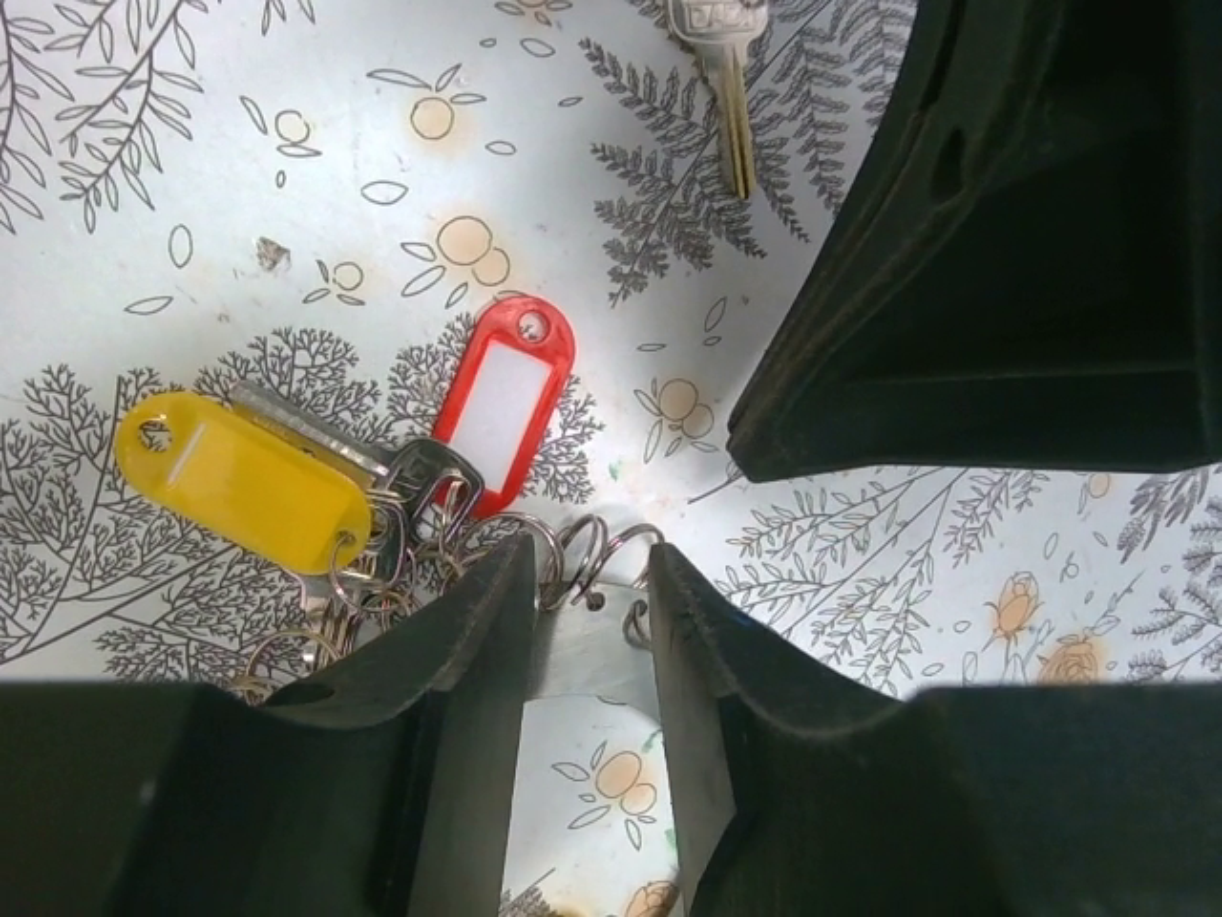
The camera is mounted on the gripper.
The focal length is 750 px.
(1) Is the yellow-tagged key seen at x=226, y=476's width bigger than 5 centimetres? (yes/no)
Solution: No.
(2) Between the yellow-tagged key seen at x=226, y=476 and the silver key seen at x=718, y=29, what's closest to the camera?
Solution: The yellow-tagged key.
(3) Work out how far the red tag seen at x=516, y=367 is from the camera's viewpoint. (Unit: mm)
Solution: 160 millimetres.
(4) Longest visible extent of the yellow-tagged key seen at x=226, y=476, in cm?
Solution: 4.9 centimetres.
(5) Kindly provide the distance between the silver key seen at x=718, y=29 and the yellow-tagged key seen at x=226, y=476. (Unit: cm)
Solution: 14.0 centimetres.
